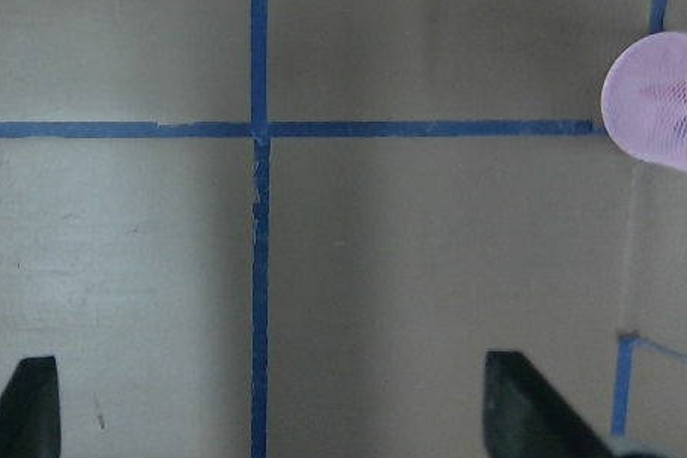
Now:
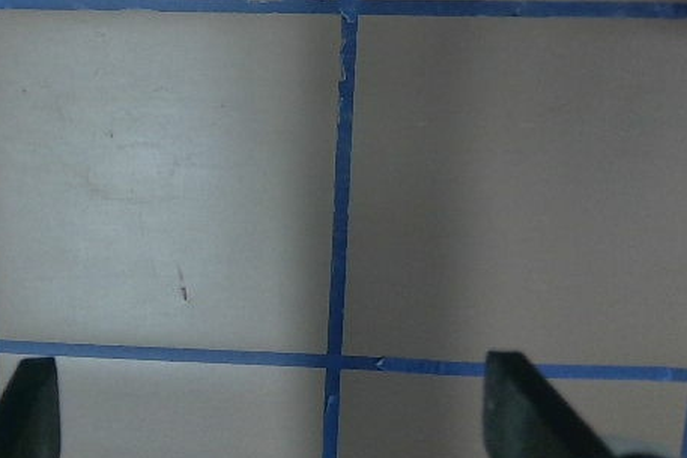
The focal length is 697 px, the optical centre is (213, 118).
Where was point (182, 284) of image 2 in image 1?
[99, 412]
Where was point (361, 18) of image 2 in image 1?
[273, 141]
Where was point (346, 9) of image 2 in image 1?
[258, 132]
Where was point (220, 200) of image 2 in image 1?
[135, 326]
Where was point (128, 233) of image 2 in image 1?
hidden
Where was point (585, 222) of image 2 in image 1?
[499, 333]
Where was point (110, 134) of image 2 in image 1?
[17, 264]
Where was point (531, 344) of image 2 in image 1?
[450, 453]
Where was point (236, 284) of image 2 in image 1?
[155, 410]
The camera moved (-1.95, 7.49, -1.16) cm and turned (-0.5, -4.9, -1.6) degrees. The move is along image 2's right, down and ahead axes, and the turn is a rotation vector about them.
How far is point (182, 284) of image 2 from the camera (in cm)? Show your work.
Same point in image 1: (99, 412)
Lens distortion: small
Without the rotation = (99, 412) rotated by (0.5, 4.9, 1.6) degrees = (152, 399)
Disparity in y = 399 - 284 = 115 px
Pixels from centre = 399 - 118 = 281 px
Depth = (focal length * move down - pixels from centre * move ahead) / disparity = (697 * 7.49 - 281 * (-1.16)) / 115 = (5220.53 - (-325.96)) / 115 = 5546.49 / 115 = 48.2 cm
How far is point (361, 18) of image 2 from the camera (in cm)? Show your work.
Same point in image 1: (273, 141)
Lens distortion: small
Without the rotation = (273, 141) rotated by (0.5, 4.9, 1.6) degrees = (333, 138)
Disparity in y = 138 - 18 = 120 px
Pixels from centre = 138 - 118 = 20 px
Depth = (focal length * move down - pixels from centre * move ahead) / disparity = (697 * 7.49 - 20 * (-1.16)) / 120 = (5220.53 - (-23.2)) / 120 = 5243.73 / 120 = 43.7 cm
